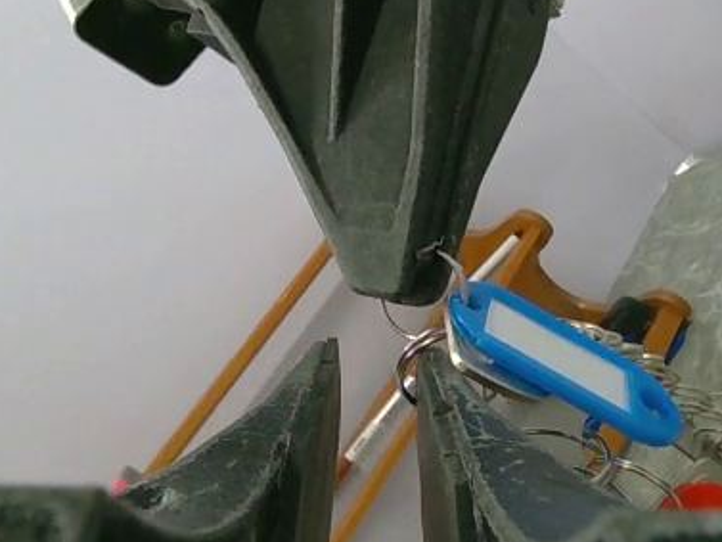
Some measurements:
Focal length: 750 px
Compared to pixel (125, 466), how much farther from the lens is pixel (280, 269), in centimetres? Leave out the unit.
65.8

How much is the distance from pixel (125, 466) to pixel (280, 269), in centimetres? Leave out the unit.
66.1

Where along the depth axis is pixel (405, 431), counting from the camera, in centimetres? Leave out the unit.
58.7

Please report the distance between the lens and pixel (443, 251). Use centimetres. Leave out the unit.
14.6

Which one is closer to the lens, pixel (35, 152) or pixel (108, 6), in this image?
pixel (108, 6)

